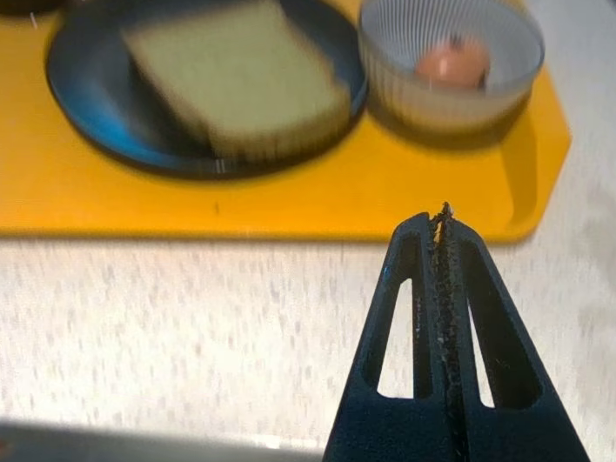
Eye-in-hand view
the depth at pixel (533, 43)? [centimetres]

35.2

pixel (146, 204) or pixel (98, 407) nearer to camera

pixel (98, 407)

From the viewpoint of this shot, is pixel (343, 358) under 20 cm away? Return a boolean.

false

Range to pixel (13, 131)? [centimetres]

35.9

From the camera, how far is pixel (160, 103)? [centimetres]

35.6

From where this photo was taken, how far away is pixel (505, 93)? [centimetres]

32.7

